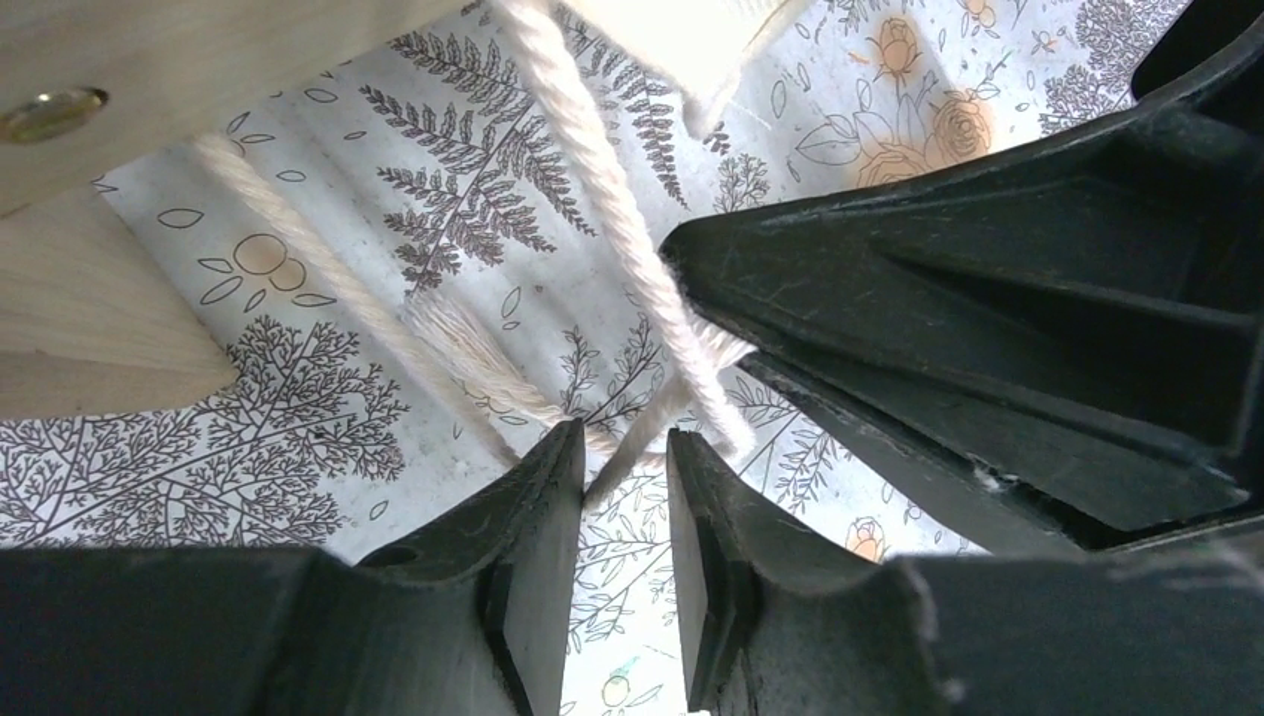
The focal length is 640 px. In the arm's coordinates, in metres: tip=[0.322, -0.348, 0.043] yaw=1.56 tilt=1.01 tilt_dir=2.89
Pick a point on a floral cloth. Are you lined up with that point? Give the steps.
Floral cloth: pixel (902, 85)
Going straight down, the gripper lands at: (604, 443)
Gap right in the picture ≈ 0.112 m
Gap up in the picture ≈ 0.123 m
Picture right, in the arm's axes = (cos(yaw), sin(yaw)) = (cos(1.56), sin(1.56)) = (0.011, 1.000)
Picture up, in the arm's axes = (-sin(yaw), cos(yaw)) = (-1.000, 0.011)
Move = gap right · picture right + gap up · picture up = 0.112 · (0.011, 1.000) + 0.123 · (-1.000, 0.011) = (-0.122, 0.113) m
Target = tip + move = (0.322, -0.348) + (-0.122, 0.113) = (0.200, -0.235) m
Length of the move = √((-0.122)² + 0.113²) = 0.166 m
Lined up (within 0.02 m)? 0.166 ≥ 0.02, so no
